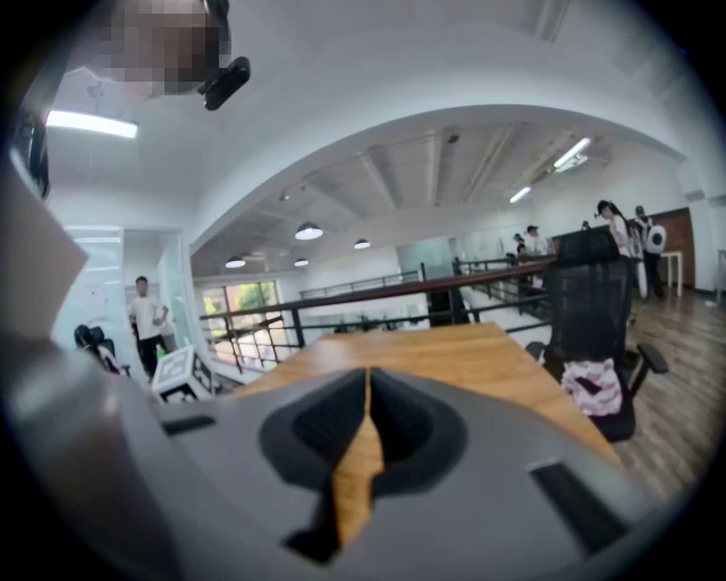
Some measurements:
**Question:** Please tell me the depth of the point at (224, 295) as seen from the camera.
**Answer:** roughly 4.974 meters

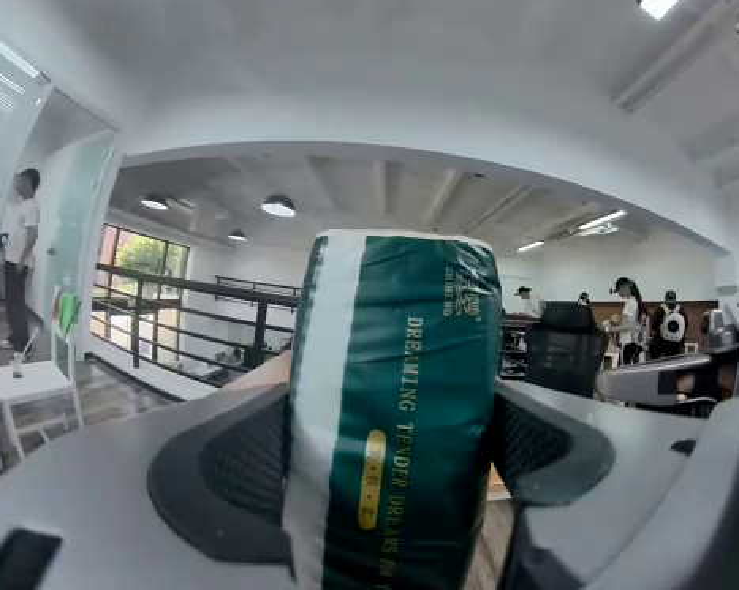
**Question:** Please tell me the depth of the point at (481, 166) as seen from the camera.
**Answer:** roughly 1.546 meters

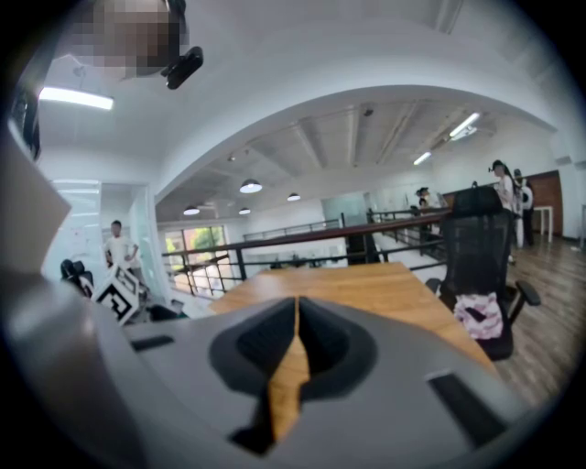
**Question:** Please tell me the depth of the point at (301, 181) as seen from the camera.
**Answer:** roughly 6.760 meters

